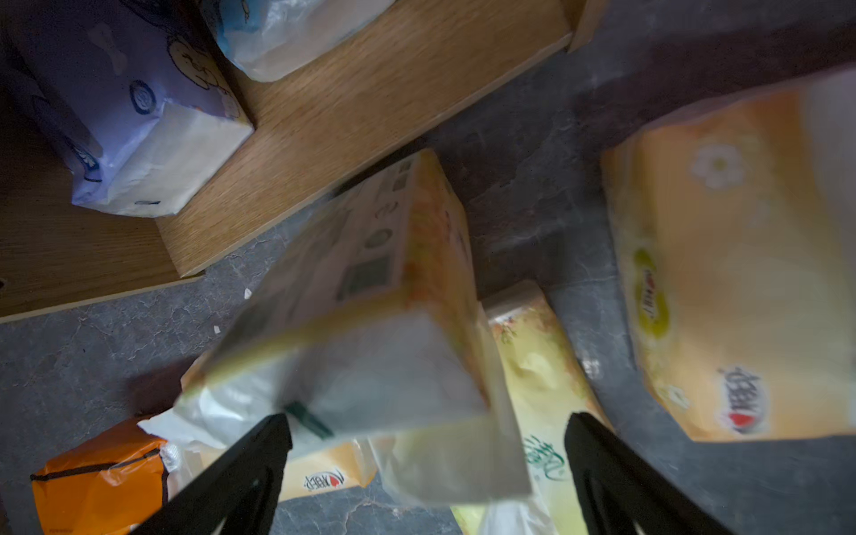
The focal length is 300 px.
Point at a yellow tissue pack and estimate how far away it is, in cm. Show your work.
Pixel: (731, 287)
Edge pixels: (729, 96), (729, 442)
Apparent size = 442 - 96 = 346 px
Physical size ~ 12.4 cm
Depth = focal length * physical size / apparent size = 300 * 12.4 / 346 = 10.8 cm
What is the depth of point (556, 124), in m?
0.17
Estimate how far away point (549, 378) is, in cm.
13.4
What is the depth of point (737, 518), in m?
0.17
